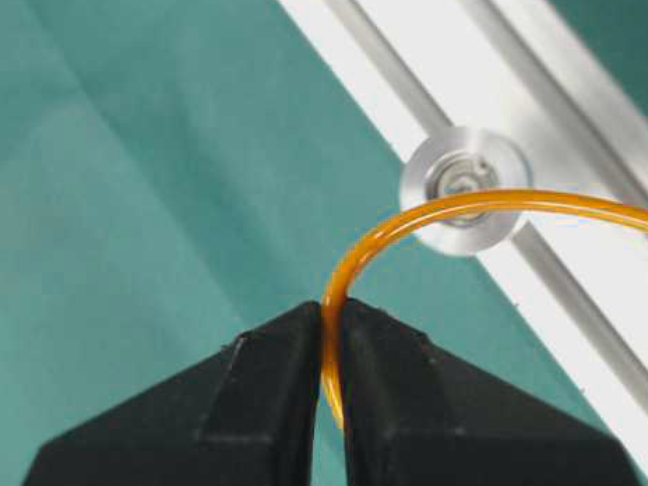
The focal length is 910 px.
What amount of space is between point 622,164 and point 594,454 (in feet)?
0.60

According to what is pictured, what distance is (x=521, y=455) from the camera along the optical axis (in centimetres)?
7.9

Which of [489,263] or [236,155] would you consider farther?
[236,155]

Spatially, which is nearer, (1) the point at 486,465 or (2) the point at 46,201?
(1) the point at 486,465

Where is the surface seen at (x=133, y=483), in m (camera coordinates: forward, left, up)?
(0.074, 0.016, -0.020)

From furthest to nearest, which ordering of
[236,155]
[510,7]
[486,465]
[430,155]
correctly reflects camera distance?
1. [236,155]
2. [510,7]
3. [430,155]
4. [486,465]

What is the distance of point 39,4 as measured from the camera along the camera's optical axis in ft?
1.12

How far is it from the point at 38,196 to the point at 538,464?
11.83 inches

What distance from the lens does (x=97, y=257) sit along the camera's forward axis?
0.34 metres

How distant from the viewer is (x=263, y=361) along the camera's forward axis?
111 millimetres

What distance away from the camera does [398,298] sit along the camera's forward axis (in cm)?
29.6

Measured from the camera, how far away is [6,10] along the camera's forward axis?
348 millimetres

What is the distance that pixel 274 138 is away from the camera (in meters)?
0.31

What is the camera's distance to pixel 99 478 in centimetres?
7.5

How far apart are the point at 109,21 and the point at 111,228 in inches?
2.94

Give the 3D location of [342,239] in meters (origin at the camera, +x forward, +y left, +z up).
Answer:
(0.302, -0.006, 0.001)

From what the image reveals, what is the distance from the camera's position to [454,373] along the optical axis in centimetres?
10.4

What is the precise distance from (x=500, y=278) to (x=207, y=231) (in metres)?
0.11

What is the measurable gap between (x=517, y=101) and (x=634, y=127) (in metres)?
0.03

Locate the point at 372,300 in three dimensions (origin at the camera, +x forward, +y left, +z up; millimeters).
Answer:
(299, -16, -19)

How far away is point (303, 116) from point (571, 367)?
0.401ft

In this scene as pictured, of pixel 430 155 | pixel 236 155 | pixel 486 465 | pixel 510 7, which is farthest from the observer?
pixel 236 155

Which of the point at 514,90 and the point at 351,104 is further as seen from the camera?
the point at 351,104
